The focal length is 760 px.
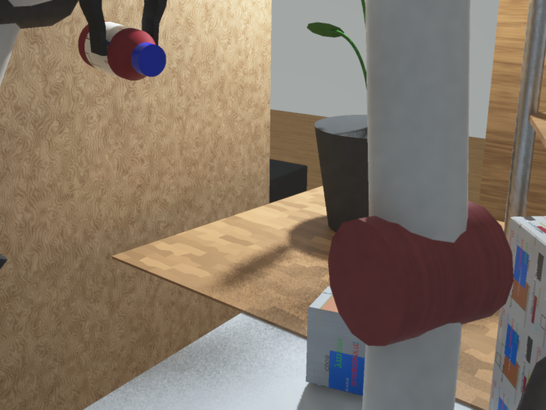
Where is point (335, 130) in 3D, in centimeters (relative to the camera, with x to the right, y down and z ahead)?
(7.4, -8.9, 90.0)

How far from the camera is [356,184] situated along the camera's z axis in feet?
2.915

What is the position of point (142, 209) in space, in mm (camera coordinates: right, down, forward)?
(-165, 6, 955)

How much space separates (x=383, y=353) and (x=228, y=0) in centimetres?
74.4

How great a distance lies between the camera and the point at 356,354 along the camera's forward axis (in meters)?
0.577

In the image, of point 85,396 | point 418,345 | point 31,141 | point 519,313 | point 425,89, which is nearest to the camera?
point 425,89

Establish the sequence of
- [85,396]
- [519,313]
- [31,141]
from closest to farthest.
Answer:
[519,313] → [31,141] → [85,396]

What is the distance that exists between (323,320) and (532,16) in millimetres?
389

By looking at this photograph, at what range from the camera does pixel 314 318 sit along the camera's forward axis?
22.95 inches

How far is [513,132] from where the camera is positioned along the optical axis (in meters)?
1.270

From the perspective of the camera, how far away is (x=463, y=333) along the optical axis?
2.250 feet

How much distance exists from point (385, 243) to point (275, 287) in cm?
44.1

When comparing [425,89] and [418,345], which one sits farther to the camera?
[418,345]

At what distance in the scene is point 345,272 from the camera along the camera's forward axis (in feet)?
1.244

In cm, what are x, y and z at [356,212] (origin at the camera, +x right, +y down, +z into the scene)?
(10.0, 0.9, 90.5)

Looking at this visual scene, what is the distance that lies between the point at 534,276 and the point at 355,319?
0.497 ft

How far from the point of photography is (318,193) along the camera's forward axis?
1.095 metres

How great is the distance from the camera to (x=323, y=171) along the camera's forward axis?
92.5 centimetres

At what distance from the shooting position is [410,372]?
1.225ft

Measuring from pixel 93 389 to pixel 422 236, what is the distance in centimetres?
69.0

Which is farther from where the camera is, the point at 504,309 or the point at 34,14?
the point at 504,309
